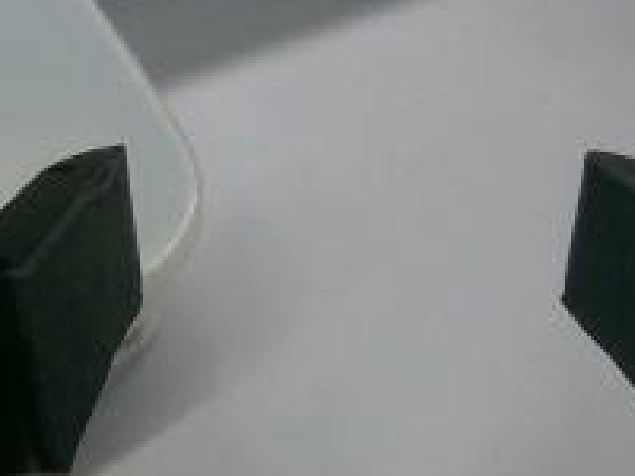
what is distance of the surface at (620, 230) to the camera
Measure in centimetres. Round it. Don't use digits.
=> Ten centimetres.
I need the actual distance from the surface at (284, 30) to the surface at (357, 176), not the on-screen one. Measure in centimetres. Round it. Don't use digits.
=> Seven centimetres.
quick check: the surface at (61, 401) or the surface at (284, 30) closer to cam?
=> The surface at (61, 401).
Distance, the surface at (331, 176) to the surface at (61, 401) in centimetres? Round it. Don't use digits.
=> Eighteen centimetres.
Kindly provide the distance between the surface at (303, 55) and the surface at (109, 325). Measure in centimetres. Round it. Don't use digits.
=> Twenty centimetres.
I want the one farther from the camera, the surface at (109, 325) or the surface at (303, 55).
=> The surface at (303, 55).
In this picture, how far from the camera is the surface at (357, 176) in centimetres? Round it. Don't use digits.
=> Twenty-five centimetres.
